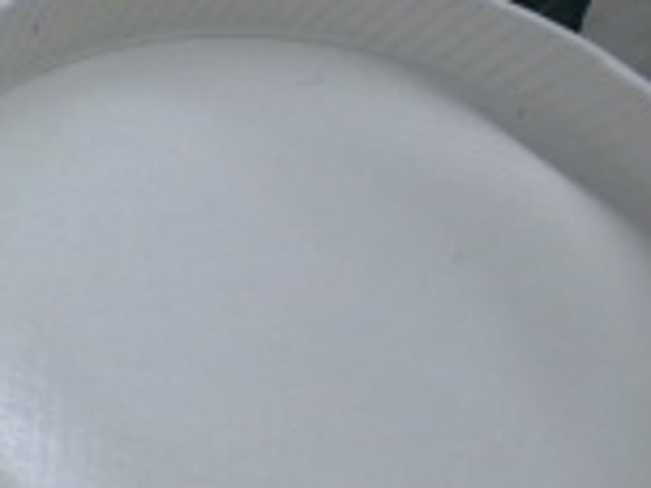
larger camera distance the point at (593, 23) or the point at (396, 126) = point at (593, 23)
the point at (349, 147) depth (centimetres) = 8.8
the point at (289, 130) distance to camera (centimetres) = 8.8
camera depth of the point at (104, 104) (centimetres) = 8.5
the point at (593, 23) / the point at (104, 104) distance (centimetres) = 212.1
